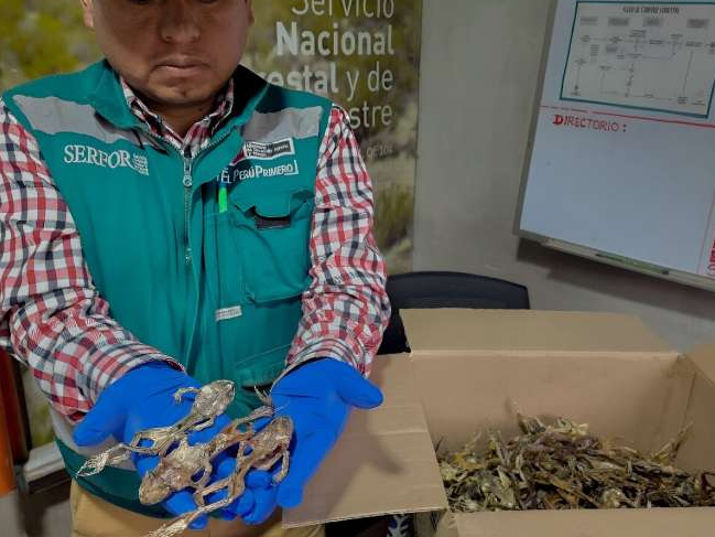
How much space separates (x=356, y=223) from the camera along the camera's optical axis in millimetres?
1060

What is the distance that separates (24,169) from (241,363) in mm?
428

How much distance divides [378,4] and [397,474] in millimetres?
1562

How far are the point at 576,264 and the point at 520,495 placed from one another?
3.47 ft

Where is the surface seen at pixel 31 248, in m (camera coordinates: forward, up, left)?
(0.86, 0.03, 0.43)

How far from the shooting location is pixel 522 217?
202cm

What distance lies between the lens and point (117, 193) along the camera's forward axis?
3.06 feet

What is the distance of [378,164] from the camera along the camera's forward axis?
2.17 m

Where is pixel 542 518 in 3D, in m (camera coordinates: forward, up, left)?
(0.77, -0.30, -0.22)

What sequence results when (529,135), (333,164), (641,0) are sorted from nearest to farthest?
(333,164), (641,0), (529,135)

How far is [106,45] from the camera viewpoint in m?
0.91

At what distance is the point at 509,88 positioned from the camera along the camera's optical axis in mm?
2039

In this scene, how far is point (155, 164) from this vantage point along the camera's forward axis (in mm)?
960

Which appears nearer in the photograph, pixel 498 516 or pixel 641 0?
pixel 498 516

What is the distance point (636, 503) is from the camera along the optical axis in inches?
43.8

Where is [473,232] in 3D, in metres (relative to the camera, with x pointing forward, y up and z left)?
(2.28, 0.13, -0.42)

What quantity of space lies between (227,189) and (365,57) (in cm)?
113

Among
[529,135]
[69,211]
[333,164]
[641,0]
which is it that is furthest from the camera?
[529,135]

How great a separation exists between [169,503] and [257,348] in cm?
36

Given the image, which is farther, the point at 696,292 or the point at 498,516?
the point at 696,292

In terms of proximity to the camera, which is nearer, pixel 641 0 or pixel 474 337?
pixel 474 337

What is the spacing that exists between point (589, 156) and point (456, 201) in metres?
0.58

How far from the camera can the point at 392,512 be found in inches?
30.4
